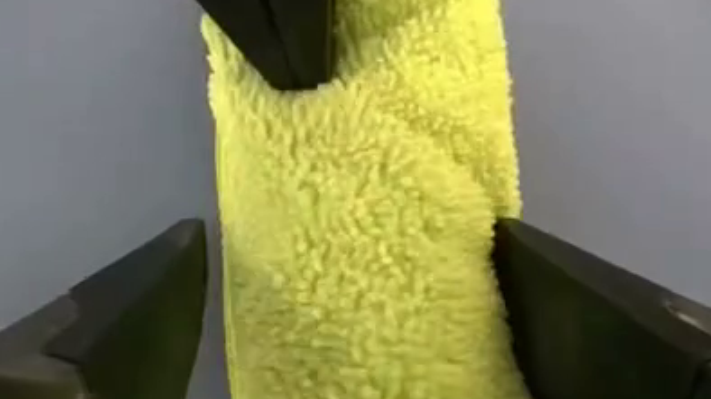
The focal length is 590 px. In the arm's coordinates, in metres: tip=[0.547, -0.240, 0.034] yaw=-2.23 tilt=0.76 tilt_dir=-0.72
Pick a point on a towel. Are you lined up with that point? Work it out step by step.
Towel: pixel (363, 231)
Where the gripper would land if it went straight down: (347, 247)
Error right in the image ≈ 0.001 m
Error up in the image ≈ 0.000 m
Image right, in the arm's axes = (cos(yaw), sin(yaw)) = (cos(-2.23), sin(-2.23)) = (-0.612, -0.790)
Image up, in the arm's axes = (-sin(yaw), cos(yaw)) = (0.790, -0.612)
Move = error right · image right + error up · image up = 0.001 · (-0.612, -0.790) + 0.000 · (0.790, -0.612) = (-0.001, -0.001) m
New position = tip + move = (0.547, -0.240) + (-0.001, -0.001) = (0.546, -0.241) m
Length of the move = √((-0.001)² + (-0.001)²) = 0.001 m
Lined up (within 0.02 m)? 0.001 < 0.02, so yes
